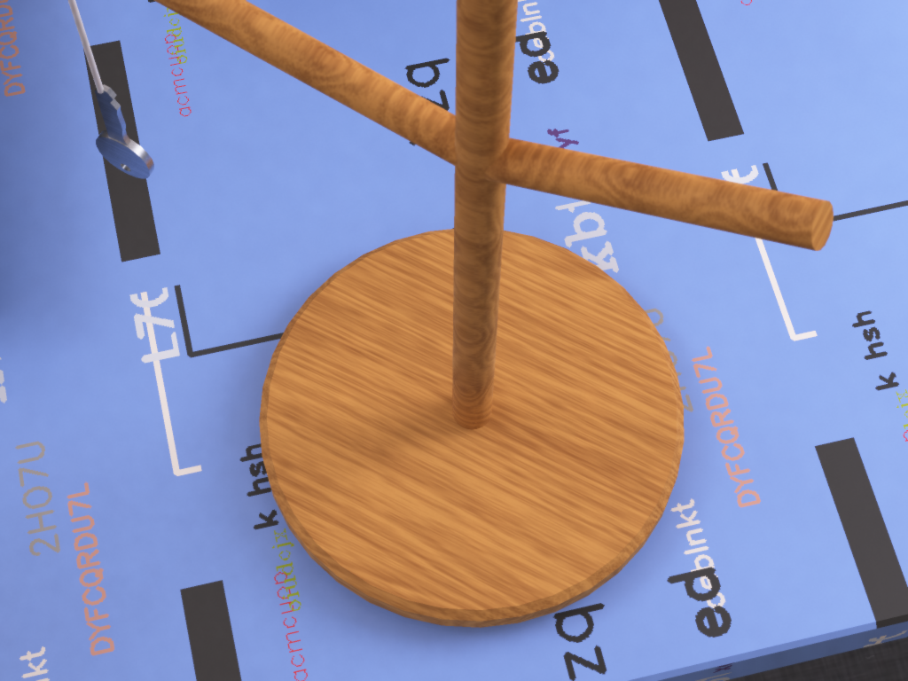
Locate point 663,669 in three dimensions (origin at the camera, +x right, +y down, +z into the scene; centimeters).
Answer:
(7.2, 11.3, 60.1)

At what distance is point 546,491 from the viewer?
0.613 m

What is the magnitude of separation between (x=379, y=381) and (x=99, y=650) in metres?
0.136

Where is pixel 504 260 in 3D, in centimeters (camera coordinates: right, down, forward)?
(1.9, -3.0, 65.2)

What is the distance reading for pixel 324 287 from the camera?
0.647 m

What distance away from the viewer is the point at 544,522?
60.9 cm

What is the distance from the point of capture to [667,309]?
65.9cm

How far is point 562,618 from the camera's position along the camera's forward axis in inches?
23.96

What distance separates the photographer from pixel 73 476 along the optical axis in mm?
630

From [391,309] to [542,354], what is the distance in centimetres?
5.8

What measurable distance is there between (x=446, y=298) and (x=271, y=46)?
0.197 m

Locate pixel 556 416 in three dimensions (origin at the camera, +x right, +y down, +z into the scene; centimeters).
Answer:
(3.7, 2.7, 62.6)

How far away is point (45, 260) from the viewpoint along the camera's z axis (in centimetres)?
66.7

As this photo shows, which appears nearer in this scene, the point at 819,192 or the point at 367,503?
the point at 367,503

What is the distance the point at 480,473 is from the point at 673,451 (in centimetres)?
6.9

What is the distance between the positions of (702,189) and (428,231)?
0.245 meters

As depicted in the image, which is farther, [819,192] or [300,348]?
[819,192]

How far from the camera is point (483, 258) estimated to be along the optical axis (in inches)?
19.87

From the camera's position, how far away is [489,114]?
1.427 ft

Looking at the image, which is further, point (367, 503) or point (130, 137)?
point (130, 137)

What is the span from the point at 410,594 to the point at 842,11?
30.7 cm
